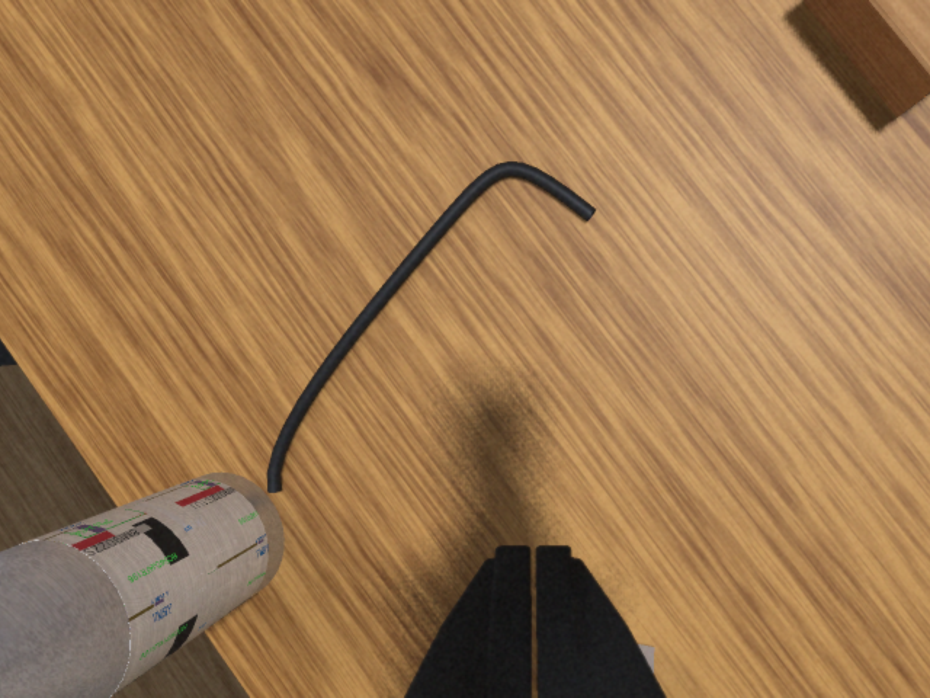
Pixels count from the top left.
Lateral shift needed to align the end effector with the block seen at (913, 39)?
About 134 mm to the right, I think.
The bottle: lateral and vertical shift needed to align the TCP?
Adjust 152 mm to the left and 97 mm down.
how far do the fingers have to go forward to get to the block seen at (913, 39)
Close to 177 mm.
